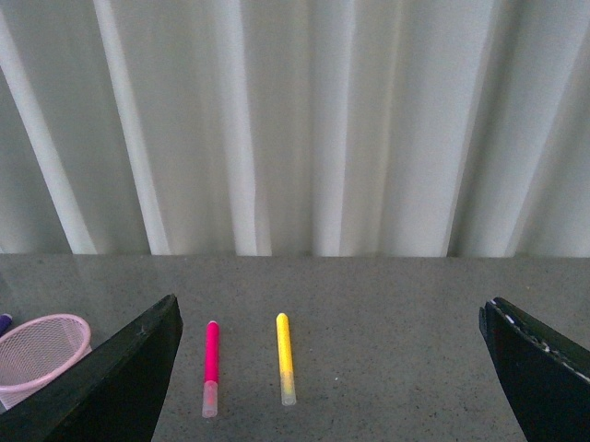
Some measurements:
Estimate depth: the pink pen at [211, 364].
(a) 429 mm
(b) 219 mm
a
Estimate depth: the cup at [41, 354].
(a) 386 mm
(b) 177 mm
a
Estimate depth: pixel [305, 376].
(a) 611 mm
(b) 298 mm
(c) 427 mm
(d) 208 mm
c
